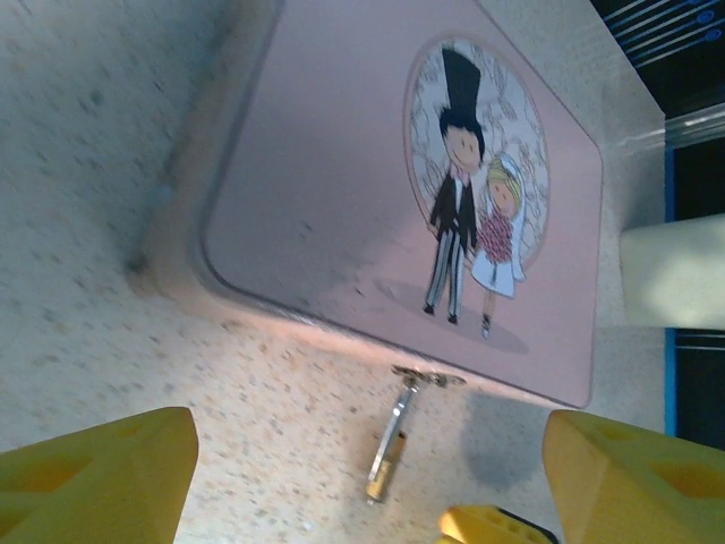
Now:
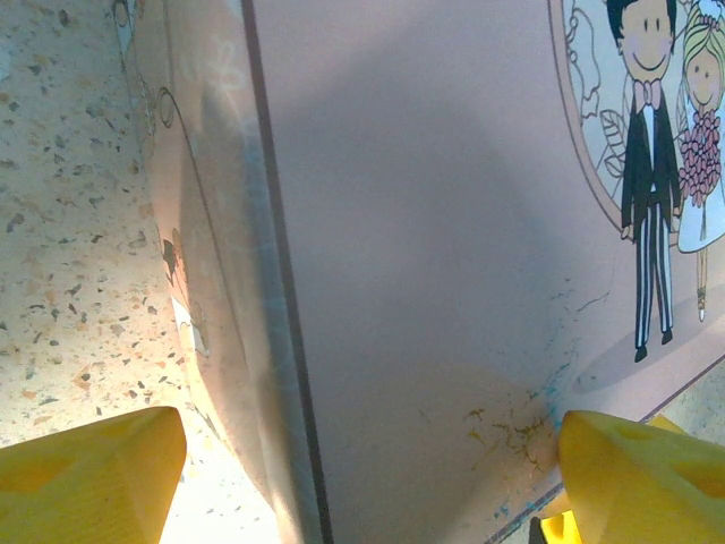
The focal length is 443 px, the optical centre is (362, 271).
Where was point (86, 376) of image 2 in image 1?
[264, 347]
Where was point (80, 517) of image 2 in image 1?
on the gripper
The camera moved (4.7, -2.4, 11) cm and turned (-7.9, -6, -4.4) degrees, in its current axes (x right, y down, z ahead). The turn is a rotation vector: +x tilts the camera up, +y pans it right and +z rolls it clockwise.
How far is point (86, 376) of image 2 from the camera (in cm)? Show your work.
Same point in image 1: (264, 347)
Lens distortion: small
With the camera's turn undone = (264, 347) rotated by (7.9, 6, 4.4) degrees = (310, 279)
Shift in x = 310 - 86 = 224 px
Pixels from centre = 310 - 362 = -52 px
Depth = (focal length * move right - pixels from centre * move ahead) / shift = (443 * 4.7 - (-52) * 11) / 224 = (2082.1 - (-572)) / 224 = 2654.1 / 224 = 11.8 cm
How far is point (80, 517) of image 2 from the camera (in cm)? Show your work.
Same point in image 1: it moves with the camera, so can't triangulate
Depth: about 6.3 cm
